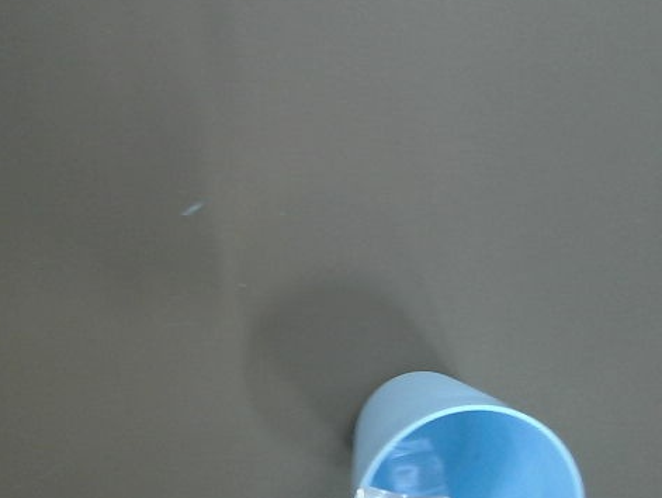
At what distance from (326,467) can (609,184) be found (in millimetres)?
180

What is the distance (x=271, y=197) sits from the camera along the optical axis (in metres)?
0.282

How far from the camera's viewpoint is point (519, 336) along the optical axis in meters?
0.296

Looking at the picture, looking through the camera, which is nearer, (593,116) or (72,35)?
(72,35)

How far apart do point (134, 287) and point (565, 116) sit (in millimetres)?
204

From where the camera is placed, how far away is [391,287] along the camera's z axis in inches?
11.38

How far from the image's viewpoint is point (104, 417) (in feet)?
0.925

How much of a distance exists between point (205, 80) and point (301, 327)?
0.113 metres

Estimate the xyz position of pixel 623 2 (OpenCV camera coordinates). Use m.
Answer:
(0.132, -0.111, 0.290)

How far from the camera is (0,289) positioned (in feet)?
0.903

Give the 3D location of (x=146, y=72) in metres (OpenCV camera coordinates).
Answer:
(-0.077, -0.074, 0.274)

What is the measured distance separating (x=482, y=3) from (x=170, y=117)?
0.144 metres

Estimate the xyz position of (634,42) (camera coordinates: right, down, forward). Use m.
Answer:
(0.137, -0.093, 0.291)

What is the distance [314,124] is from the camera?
0.281m

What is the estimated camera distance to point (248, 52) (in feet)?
0.910

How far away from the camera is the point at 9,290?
27.5 cm

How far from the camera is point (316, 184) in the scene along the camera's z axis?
28.3cm

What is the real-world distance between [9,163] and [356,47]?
15.3 centimetres

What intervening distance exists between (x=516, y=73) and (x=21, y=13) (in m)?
0.210

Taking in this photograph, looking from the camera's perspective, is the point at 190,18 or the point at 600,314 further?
the point at 600,314

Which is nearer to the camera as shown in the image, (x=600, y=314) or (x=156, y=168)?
(x=156, y=168)
